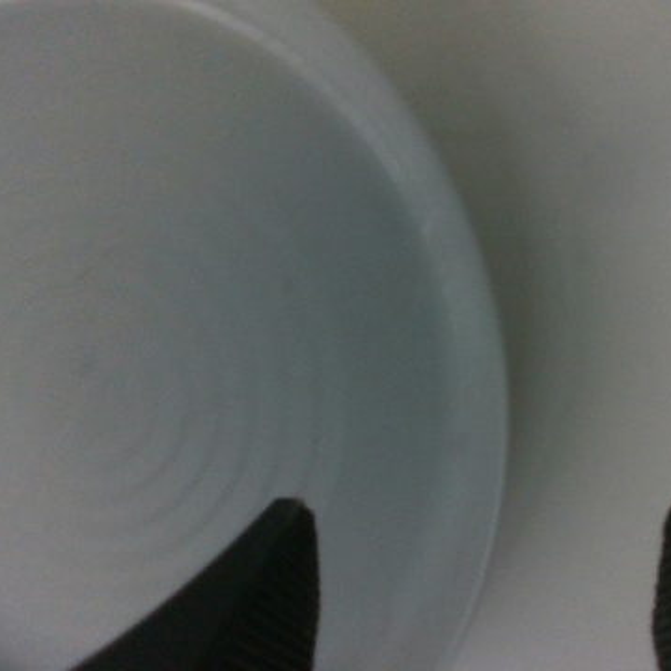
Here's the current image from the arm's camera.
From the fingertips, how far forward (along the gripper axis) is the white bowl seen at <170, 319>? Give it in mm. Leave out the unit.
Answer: 68
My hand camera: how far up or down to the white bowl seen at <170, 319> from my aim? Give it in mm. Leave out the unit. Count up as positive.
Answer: +13
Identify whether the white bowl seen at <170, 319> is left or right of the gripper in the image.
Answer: left
